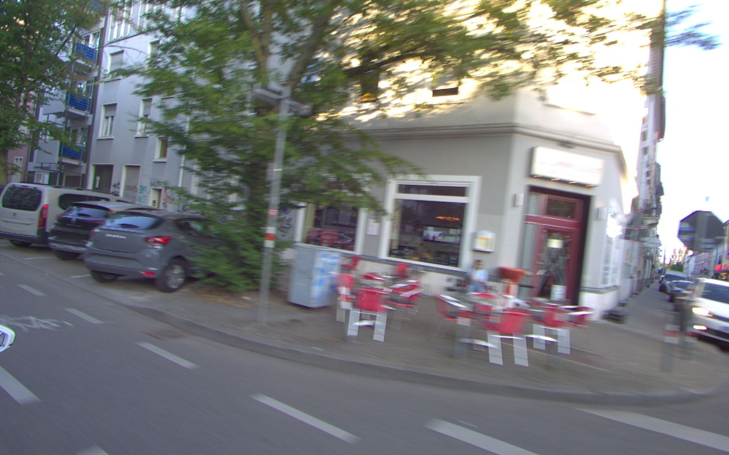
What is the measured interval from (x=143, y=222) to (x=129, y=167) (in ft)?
51.6

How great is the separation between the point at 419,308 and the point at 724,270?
3627 inches

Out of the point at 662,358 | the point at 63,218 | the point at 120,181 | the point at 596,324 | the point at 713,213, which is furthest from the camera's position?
the point at 120,181

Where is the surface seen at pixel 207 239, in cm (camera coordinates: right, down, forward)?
(-347, 3, 817)

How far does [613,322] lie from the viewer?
10.3 m

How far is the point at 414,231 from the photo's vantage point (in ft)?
55.6

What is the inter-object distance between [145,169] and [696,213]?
21355mm

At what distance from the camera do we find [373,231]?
11639 mm

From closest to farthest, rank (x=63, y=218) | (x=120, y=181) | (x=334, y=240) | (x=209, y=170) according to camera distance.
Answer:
(x=209, y=170) → (x=63, y=218) → (x=334, y=240) → (x=120, y=181)

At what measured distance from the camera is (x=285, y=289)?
8.27 m

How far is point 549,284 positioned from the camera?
14.6 meters

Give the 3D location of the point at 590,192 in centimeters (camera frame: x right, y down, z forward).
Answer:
(601, -118, 1003)

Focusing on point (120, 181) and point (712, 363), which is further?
point (120, 181)

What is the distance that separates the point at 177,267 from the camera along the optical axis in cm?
727

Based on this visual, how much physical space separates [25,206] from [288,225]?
713 centimetres

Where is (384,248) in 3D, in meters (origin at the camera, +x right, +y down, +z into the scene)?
(0.57, 0.33, 11.38)

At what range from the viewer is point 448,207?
16.2 m

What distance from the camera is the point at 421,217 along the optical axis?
16.8 m

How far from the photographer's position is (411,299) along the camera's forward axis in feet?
21.6

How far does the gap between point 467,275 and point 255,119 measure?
6.45 metres

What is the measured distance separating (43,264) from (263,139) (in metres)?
6.51

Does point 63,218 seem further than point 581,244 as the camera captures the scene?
No

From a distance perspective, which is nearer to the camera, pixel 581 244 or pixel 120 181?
pixel 581 244
